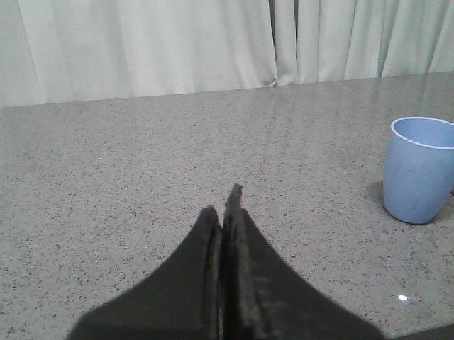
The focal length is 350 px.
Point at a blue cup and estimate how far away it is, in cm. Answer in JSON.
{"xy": [420, 170], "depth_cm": 35.7}
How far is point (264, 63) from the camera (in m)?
0.823
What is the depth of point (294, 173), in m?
0.501
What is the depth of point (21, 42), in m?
0.695
